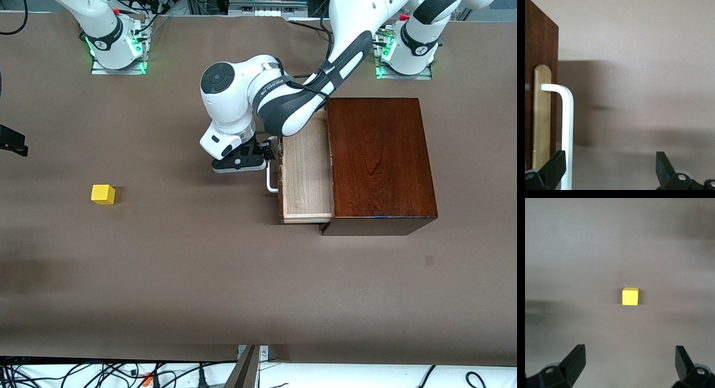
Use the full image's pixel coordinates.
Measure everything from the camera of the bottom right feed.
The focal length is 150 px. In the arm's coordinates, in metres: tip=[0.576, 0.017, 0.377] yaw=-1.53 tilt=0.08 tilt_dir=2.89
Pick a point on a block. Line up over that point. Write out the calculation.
Block: at (630, 297)
Spot straight below the gripper: (640, 289)
Error right in the picture: about -0.031 m
Error up in the picture: about -0.017 m
Picture right, in the arm's axes = (cos(yaw), sin(yaw)) = (cos(-1.53), sin(-1.53)) = (0.041, -0.999)
Picture up, in the arm's axes = (-sin(yaw), cos(yaw)) = (0.999, 0.041)
Move = error right * picture right + error up * picture up = -0.031 * (0.041, -0.999) + (-0.017) * (0.999, 0.041) = (-0.018, 0.030) m
New position = tip + move = (0.576, 0.017) + (-0.018, 0.030) = (0.558, 0.047) m
Length of the move = sqrt((-0.018)^2 + 0.030^2) = 0.035 m
Lined up before the move (within 0.02 m)? 0.035 >= 0.02, so no
